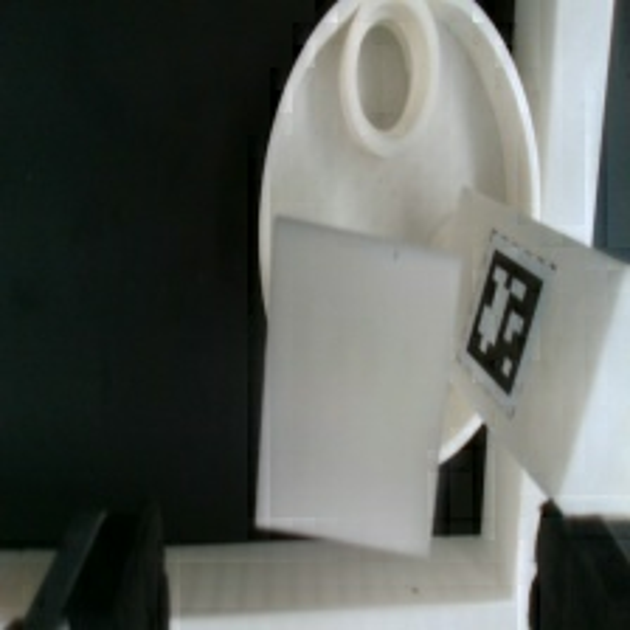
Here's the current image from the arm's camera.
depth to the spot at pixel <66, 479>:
18.8 cm
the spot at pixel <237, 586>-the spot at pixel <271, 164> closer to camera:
the spot at pixel <271, 164>
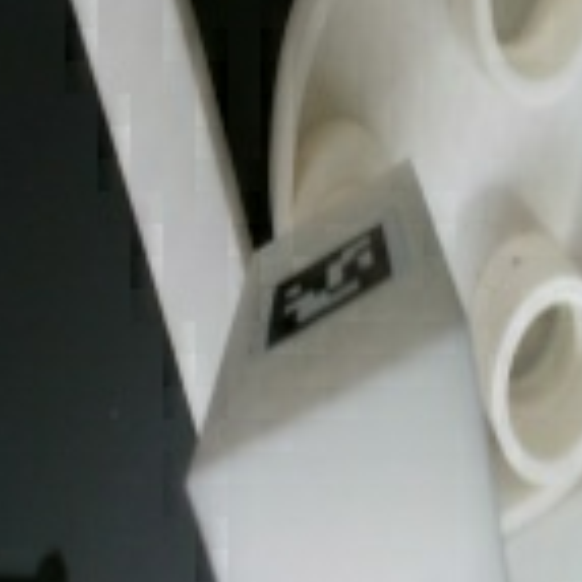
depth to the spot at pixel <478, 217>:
17.4 cm
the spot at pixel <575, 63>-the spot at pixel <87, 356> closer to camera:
the spot at pixel <575, 63>
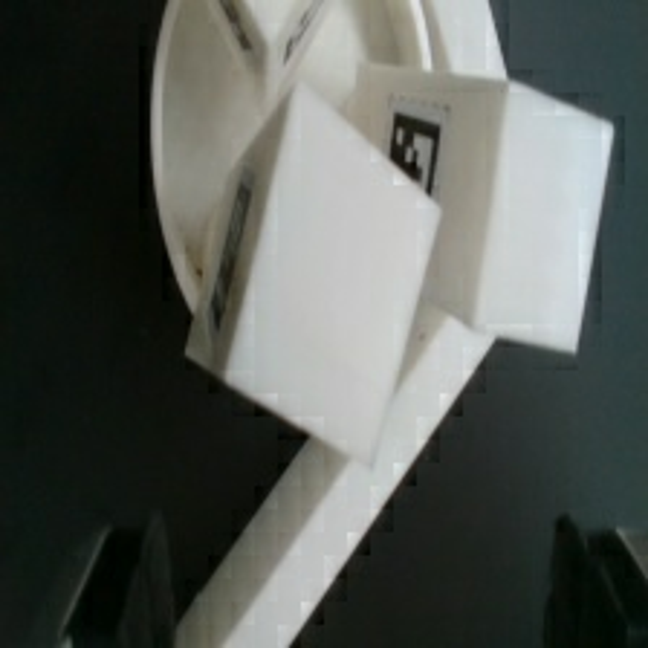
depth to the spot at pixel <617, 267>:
25.7 cm
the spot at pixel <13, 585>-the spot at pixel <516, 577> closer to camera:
the spot at pixel <13, 585>
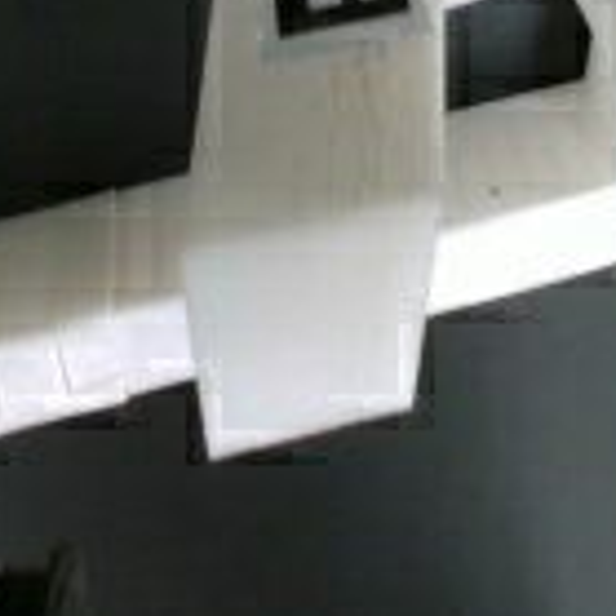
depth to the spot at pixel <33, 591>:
7.9 cm
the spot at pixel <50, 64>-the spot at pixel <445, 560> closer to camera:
the spot at pixel <50, 64>
